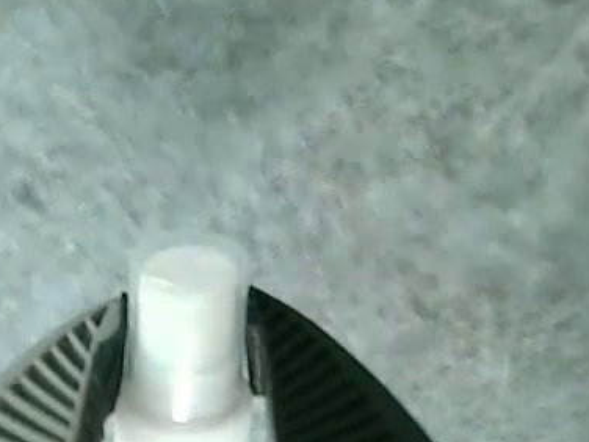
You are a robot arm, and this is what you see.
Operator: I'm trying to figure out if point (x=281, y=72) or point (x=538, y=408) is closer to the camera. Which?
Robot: point (x=281, y=72)
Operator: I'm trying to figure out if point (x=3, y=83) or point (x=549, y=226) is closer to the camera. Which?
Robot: point (x=3, y=83)
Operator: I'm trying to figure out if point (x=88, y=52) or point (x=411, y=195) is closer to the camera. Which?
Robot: point (x=88, y=52)
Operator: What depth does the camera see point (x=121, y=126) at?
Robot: 6.7 in
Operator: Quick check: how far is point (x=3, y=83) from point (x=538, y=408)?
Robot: 7.0 in
